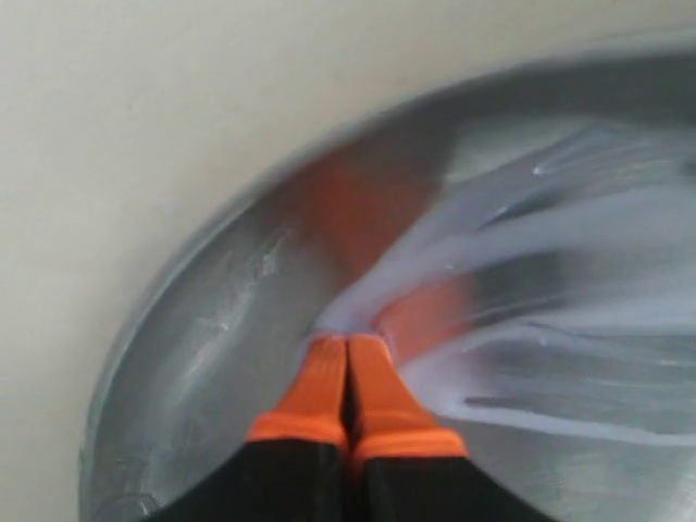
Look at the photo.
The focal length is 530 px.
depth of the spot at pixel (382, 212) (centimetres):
11
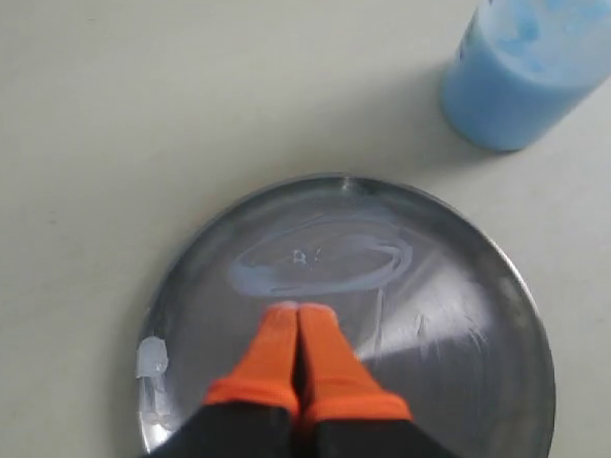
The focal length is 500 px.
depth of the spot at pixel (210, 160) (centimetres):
37
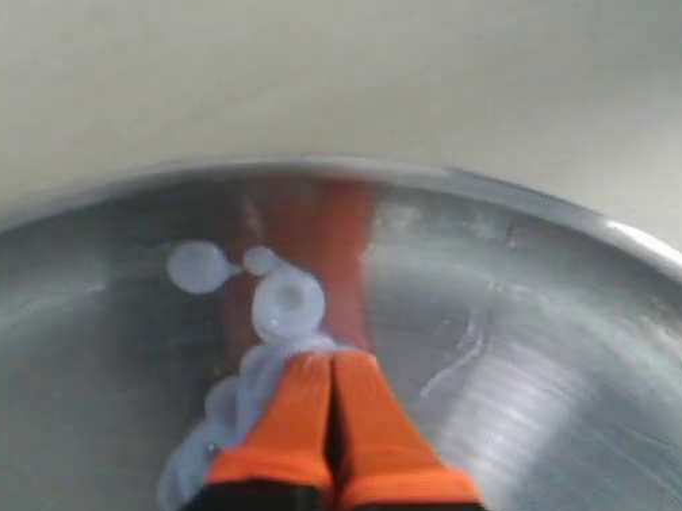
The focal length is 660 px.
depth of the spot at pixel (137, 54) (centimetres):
11
